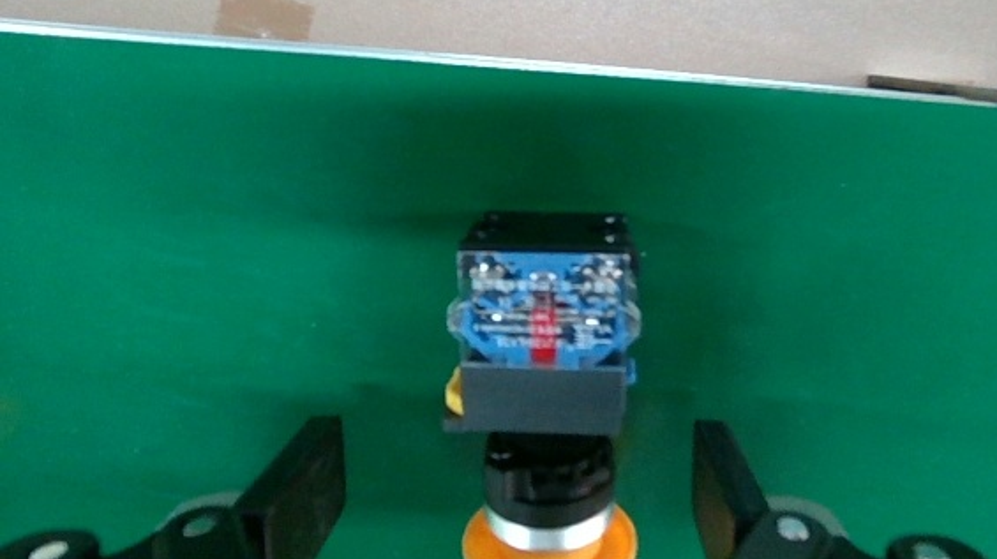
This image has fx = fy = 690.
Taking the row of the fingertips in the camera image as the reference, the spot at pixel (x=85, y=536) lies below it.
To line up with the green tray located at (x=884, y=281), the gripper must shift right.
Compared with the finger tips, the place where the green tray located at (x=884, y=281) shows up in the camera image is higher.
